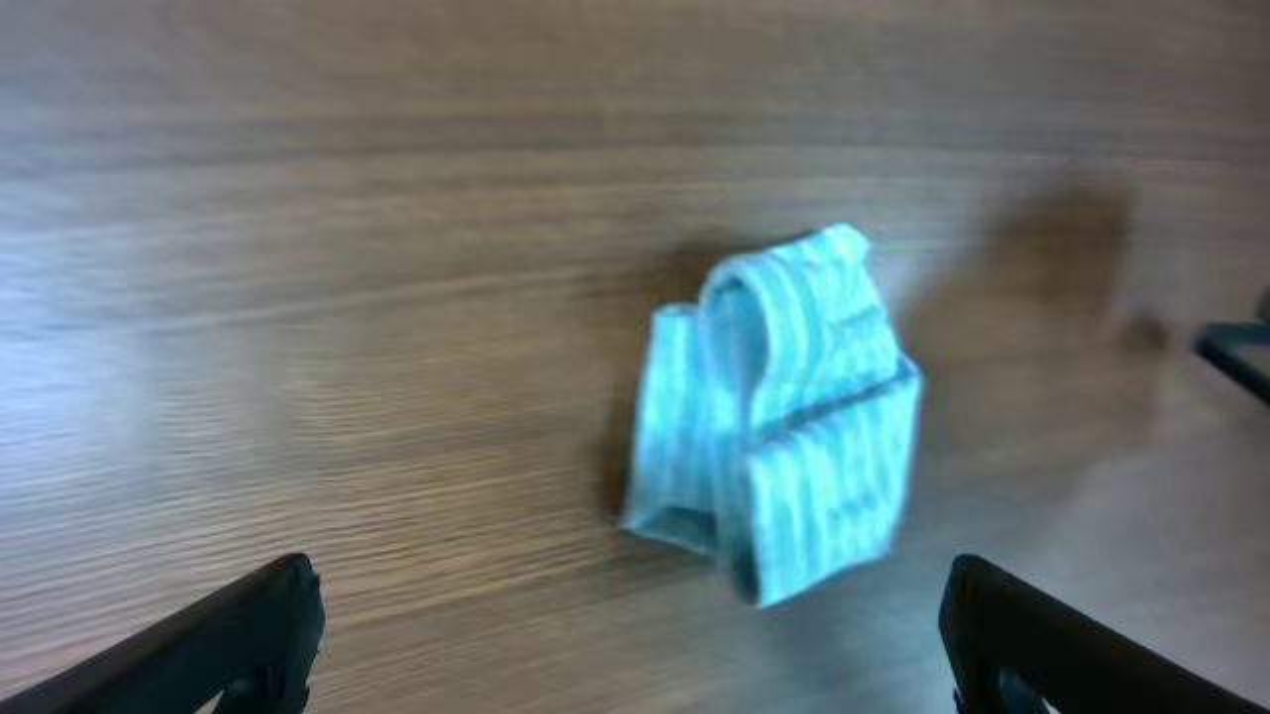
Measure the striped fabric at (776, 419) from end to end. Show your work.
Physical span ≈ 12.6 cm
Edge pixels: (751, 600), (802, 241)
Span in the image = √((802 − 751)² + (600 − 241)²) = 363 px
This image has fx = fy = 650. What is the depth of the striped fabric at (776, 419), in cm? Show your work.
Distance = focal length × physical span / span in the image = 650 × 12.6 / 363 = 22.6 cm
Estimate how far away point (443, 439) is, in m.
0.22
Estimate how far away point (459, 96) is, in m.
0.22
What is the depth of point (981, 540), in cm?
30.5
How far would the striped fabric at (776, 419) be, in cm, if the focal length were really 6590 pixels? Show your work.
Distance = focal length × physical span / span in the image = 6590 × 12.6 / 363 = 228.7 cm
